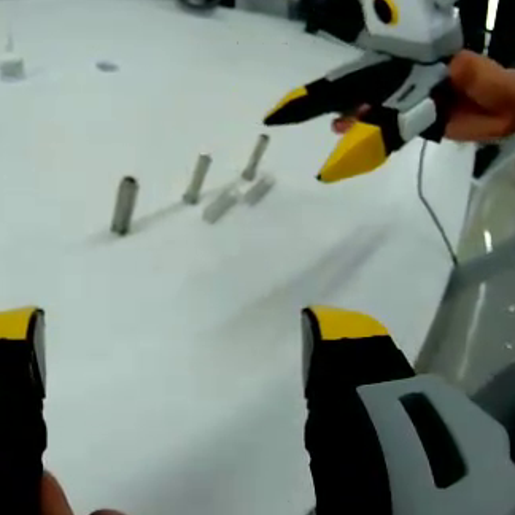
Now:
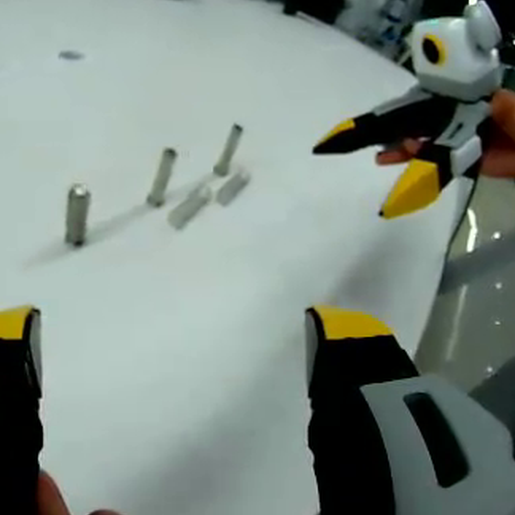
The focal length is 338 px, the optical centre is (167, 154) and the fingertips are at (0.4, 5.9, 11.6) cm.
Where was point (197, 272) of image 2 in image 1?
[228, 263]
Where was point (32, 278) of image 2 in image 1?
[77, 263]
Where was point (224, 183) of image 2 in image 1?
[251, 186]
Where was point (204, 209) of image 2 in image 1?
[234, 208]
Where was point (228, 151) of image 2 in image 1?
[255, 158]
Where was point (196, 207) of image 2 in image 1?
[226, 206]
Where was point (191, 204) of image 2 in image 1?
[222, 203]
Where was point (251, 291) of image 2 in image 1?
[275, 283]
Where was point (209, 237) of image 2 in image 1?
[238, 234]
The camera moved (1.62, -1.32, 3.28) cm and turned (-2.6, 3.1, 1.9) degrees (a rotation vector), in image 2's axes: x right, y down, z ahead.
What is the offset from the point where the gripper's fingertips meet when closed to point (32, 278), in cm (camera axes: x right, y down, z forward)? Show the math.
Match in image 1: (77, 263)
Lens distortion: too large to triangulate
Depth by eye ≈ 21.3 cm
Right of the camera ≈ -9.5 cm
Down from the camera ≈ 8.8 cm
Offset = (right, down, depth) − fingertips = (-9.5, 8.8, 21.3) − (0.4, 5.9, 11.6) = (-9.9, 2.9, 9.7) cm
Between the fingers? no
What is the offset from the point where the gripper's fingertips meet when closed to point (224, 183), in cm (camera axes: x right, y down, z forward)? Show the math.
Match in image 1: (251, 186)
Lens distortion: small
Without the rotation = (251, 186) rotated by (2.6, -3.1, -1.9) degrees = (232, 168)
Shift in y = 168 − 183 = -15 px
Pixels from centre = 168 − 154 = 14 px
Depth = (focal length × move down − pixels from centre × move ahead) ÷ shift = (338 × (-1.32) − 14 × 3.28) ÷ (-15) = (-446.16 − 45.92) ÷ (-15) = -492.08 ÷ (-15) = 32.8 cm
Right of the camera = (x − centre x) × depth ÷ focal length = (224 − 167) × 32.8 ÷ 338 = 5.5 cm
Down from the camera = (y − centre y) × depth ÷ focal length = (183 − 154) × 32.8 ÷ 338 = 2.8 cm
Offset = (right, down, depth) − fingertips = (5.5, 2.8, 32.8) − (0.4, 5.9, 11.6) = (5.1, -3.1, 21.2) cm
Between the fingers? no
